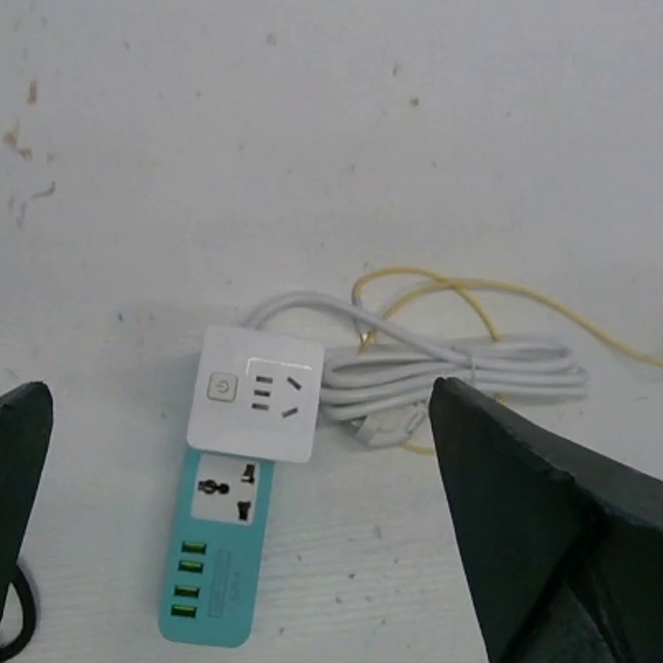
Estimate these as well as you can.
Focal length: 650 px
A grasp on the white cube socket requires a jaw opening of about 0.056 m.
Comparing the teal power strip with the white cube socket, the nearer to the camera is the white cube socket.
